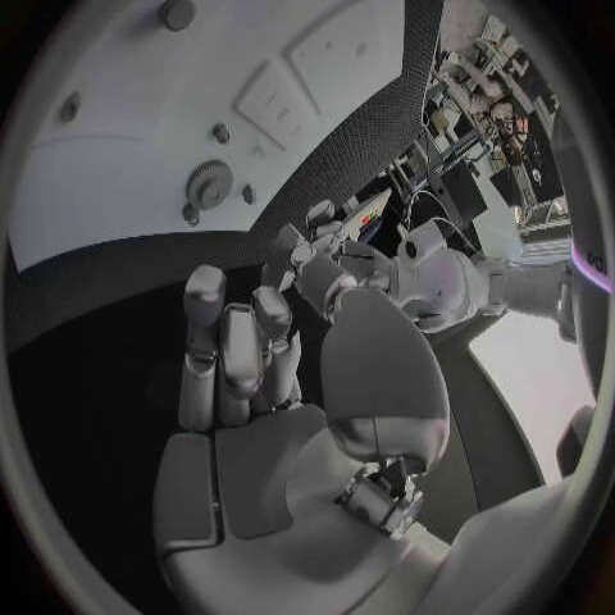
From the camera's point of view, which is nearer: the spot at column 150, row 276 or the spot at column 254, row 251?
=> The spot at column 150, row 276.
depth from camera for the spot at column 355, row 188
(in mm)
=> 523 mm.
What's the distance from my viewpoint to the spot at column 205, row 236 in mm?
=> 268 mm.
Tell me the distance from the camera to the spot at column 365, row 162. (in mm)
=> 392 mm.
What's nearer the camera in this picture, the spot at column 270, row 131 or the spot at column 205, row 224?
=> The spot at column 270, row 131.
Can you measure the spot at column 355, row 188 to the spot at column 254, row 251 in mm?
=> 380 mm.
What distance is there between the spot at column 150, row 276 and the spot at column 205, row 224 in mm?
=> 126 mm.
